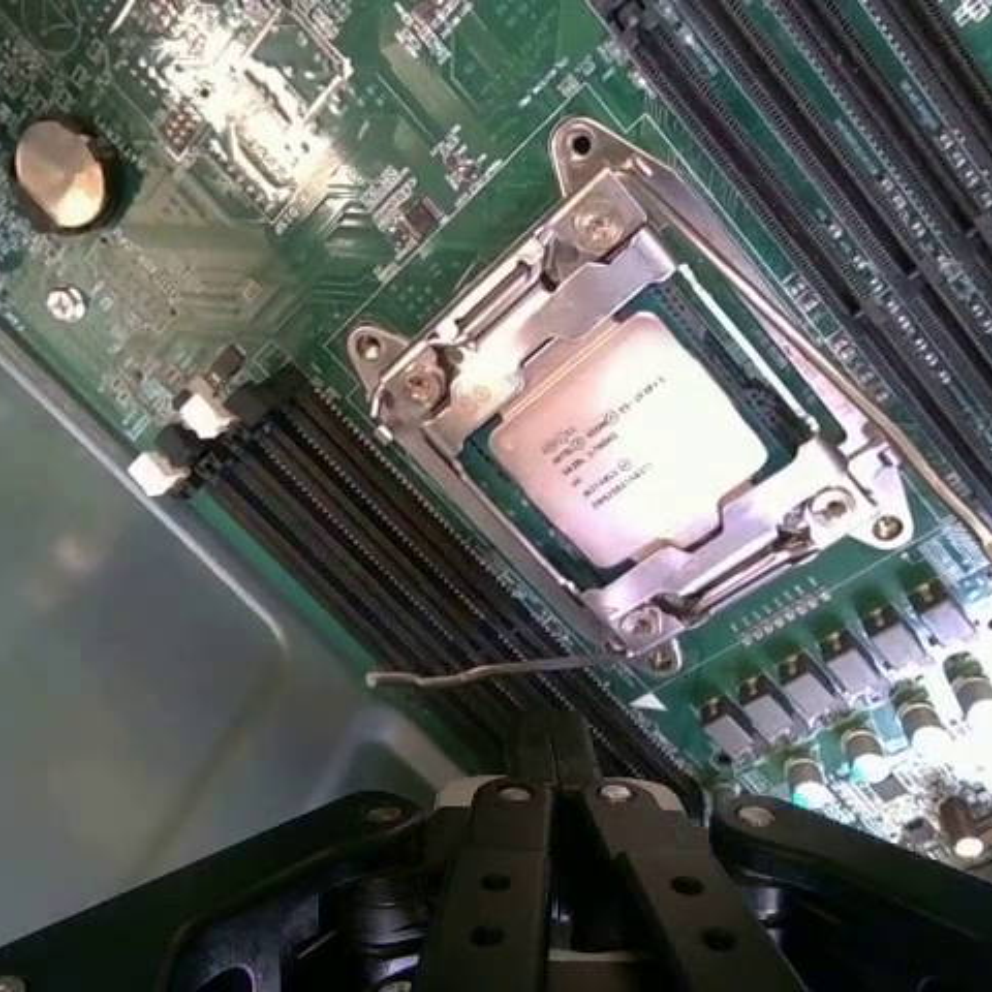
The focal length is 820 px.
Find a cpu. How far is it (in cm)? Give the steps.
Pixel: (627, 455)
Edge pixels: (555, 523), (711, 376)
Size in the image = sqrt((711 - 555)^2 + (523 - 376)^2) = 214 px
Physical size ≈ 4.2 cm
Depth = focal length * physical size / size in the image = 820 * 4.2 / 214 = 16.1 cm
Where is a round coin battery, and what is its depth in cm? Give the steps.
Pixel: (60, 172)
Edge pixels: (22, 132), (100, 209)
Size in the image = sqrt((100 - 22)^2 + (209 - 132)^2) = 110 px
Physical size ≈ 2.0 cm
Depth = focal length * physical size / size in the image = 820 * 2.0 / 110 = 14.9 cm
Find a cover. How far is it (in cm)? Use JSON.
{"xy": [610, 261], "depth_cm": 14.3}
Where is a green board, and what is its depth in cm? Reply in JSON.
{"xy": [335, 122], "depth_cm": 14.9}
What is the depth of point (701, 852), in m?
0.090
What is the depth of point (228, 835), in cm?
15.5
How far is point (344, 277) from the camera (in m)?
0.161
